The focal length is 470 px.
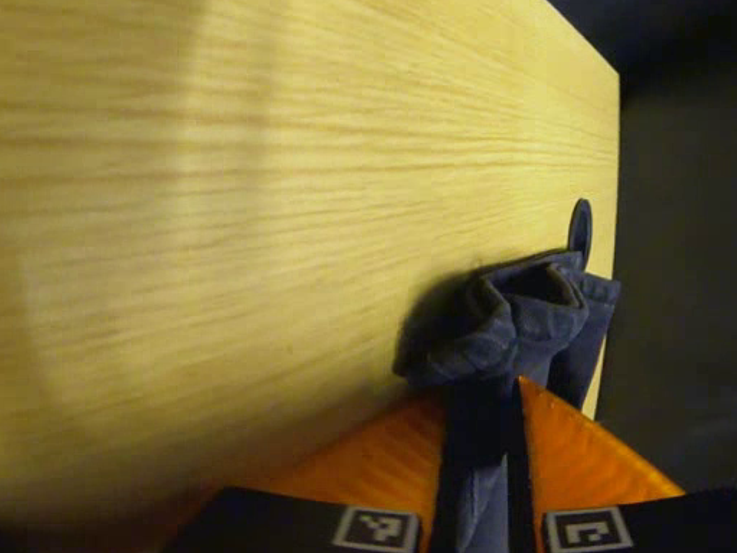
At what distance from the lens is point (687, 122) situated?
33.3cm

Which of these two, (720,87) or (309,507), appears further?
(720,87)

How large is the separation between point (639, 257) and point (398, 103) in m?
0.387

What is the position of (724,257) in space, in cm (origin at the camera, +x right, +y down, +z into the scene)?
(32.3, -0.6, 33.3)

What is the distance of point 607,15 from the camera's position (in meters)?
0.357

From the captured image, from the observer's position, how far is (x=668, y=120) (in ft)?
1.142

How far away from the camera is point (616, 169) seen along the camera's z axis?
39.1 centimetres

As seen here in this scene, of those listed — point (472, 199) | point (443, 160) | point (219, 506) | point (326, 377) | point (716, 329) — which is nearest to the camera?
point (219, 506)

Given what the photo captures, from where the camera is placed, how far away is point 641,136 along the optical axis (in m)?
0.375

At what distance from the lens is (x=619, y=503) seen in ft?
0.242

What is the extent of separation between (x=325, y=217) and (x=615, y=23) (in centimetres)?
45.0

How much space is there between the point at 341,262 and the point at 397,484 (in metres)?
0.063

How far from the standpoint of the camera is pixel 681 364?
0.388m

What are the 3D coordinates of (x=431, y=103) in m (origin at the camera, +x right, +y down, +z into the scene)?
(0.019, -0.062, 0.136)

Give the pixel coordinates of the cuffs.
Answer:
(506,325)

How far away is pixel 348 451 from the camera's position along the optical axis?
0.110 metres

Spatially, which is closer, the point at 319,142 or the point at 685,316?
the point at 319,142

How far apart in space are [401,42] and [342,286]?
0.263 feet
